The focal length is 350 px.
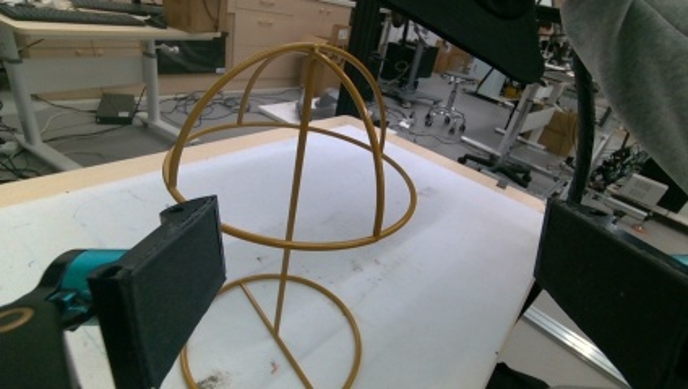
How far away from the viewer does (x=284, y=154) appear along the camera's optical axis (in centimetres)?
67.0

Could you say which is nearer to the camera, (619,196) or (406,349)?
(406,349)

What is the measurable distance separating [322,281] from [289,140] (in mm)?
406

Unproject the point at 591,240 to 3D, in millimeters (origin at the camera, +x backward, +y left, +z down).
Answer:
(-68, -48, 9)

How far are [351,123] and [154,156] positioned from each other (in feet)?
1.587

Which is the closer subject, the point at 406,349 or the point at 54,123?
the point at 406,349

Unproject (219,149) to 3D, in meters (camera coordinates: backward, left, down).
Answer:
(-0.650, 0.230, -0.083)

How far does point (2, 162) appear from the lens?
1575mm

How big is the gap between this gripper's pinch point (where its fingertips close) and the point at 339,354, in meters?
0.256

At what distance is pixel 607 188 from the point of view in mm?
2557

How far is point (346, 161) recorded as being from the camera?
696mm

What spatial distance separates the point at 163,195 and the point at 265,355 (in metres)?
0.289

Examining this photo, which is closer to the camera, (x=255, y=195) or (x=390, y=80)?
(x=255, y=195)

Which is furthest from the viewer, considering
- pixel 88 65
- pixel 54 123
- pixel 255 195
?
pixel 54 123

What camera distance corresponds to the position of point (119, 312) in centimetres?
5.6

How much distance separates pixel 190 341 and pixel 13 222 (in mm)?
263

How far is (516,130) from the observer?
2.500m

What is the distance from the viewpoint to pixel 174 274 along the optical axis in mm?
69

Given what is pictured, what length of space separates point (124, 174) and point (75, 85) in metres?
1.610

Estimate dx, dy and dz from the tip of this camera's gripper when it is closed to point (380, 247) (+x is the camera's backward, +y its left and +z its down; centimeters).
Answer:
(-36.6, -4.0, 6.4)

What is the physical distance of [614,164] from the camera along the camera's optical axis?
100.19 inches

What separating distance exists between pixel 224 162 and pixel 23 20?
117.6 cm

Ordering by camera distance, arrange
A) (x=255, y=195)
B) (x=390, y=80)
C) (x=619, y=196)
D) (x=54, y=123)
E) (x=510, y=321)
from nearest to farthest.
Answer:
1. (x=510, y=321)
2. (x=255, y=195)
3. (x=54, y=123)
4. (x=619, y=196)
5. (x=390, y=80)

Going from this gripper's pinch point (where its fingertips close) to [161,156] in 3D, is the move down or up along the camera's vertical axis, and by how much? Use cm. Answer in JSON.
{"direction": "up", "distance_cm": 7.4}

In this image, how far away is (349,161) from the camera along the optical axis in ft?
2.295

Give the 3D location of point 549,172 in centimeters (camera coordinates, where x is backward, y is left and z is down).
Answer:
(-265.5, -155.3, -16.7)

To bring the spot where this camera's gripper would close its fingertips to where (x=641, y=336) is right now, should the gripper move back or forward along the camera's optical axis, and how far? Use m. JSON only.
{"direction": "back", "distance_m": 0.055}
